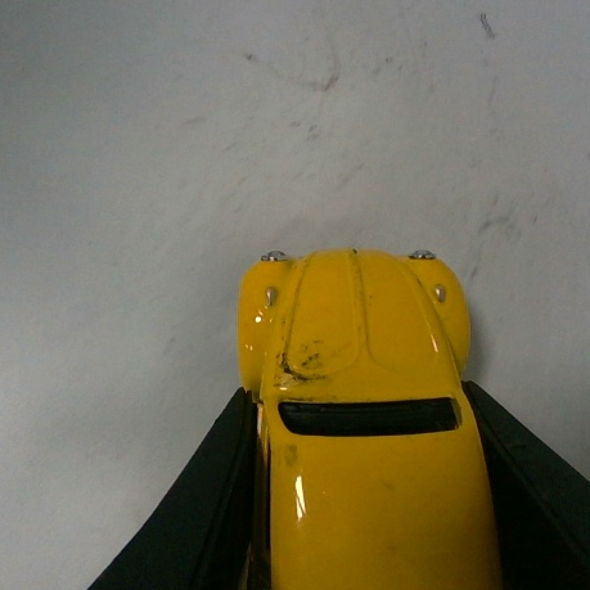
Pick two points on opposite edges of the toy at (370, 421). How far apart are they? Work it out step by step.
True span ≈ 3.5 cm
Edges: (259, 427), (473, 416)
Span in pixels = √((473 - 259)² + (427 - 416)²) = 214 px
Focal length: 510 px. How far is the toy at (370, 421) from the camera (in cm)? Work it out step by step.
Distance from the camera = focal length × true span / span in pixels = 510 × 3.5 / 214 = 8.3 cm
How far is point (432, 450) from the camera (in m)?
0.078
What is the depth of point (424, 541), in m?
0.073
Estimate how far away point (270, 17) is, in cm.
14.9
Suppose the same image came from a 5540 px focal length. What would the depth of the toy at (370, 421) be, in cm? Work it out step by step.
Distance from the camera = focal length × true span / span in pixels = 5540 × 3.5 / 214 = 90.6 cm
